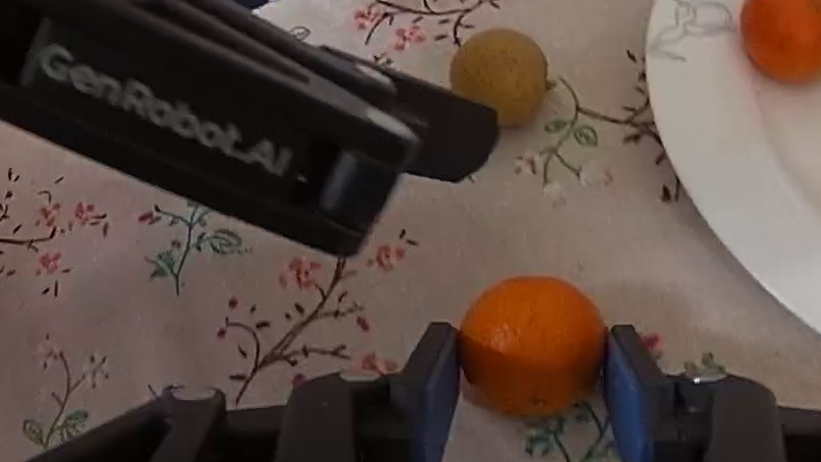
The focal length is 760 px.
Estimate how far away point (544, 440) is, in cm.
16.2
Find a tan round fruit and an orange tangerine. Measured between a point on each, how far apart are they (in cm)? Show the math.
Tan round fruit: at (500, 76), depth ~ 20.8 cm
Orange tangerine: at (533, 346), depth ~ 12.9 cm
Difference across the image ~ 5.6 cm
Depth difference = 20.8 - 12.9 = 7.9 cm
Straight-line distance = sqrt(difference across the image**2 + depth difference**2) = sqrt(5.6**2 + 7.9**2) = 9.7 cm
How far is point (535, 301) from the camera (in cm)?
13.3
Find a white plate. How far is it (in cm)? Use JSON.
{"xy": [782, 193], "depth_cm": 18.3}
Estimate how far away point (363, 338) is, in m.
0.183
